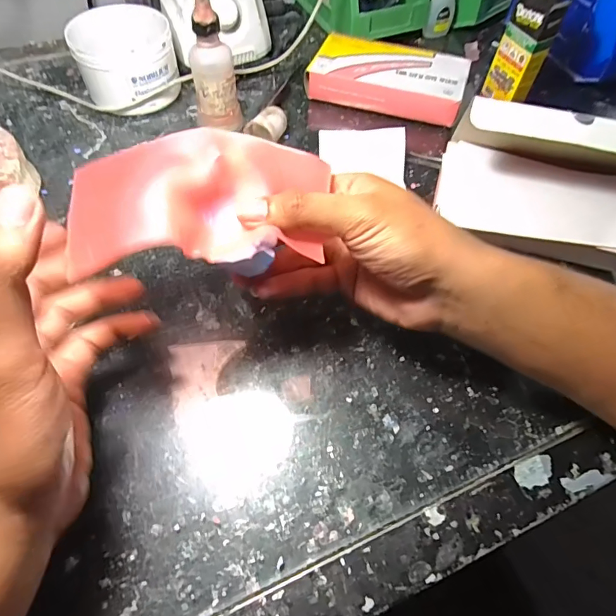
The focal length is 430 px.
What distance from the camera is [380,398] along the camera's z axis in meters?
0.275

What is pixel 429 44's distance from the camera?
0.532 meters

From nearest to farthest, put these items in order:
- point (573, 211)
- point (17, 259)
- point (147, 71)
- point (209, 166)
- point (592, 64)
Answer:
point (17, 259)
point (209, 166)
point (573, 211)
point (147, 71)
point (592, 64)

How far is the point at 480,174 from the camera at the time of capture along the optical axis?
0.341 m

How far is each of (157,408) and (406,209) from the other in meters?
0.188

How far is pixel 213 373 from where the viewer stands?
28.0 cm

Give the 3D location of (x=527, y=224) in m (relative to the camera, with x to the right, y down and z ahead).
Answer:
(0.161, -0.061, 0.314)

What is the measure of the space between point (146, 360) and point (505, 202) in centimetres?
28.4

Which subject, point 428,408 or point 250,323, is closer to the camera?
point 428,408

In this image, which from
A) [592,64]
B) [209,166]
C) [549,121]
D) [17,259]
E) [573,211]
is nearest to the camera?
[17,259]

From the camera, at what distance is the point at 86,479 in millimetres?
199

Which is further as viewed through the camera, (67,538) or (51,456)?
(67,538)

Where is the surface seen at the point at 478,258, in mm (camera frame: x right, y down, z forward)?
(87, -25, 219)

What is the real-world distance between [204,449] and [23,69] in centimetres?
46.4

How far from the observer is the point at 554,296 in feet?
0.708

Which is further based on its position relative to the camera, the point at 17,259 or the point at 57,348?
the point at 57,348

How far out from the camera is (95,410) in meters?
0.262

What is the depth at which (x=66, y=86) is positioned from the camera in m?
0.446

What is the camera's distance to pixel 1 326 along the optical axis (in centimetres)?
14.2

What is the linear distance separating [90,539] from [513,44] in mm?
505

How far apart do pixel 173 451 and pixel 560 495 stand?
226 millimetres

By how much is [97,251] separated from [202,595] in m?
0.178

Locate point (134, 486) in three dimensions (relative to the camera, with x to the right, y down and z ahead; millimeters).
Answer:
(-98, 101, 243)
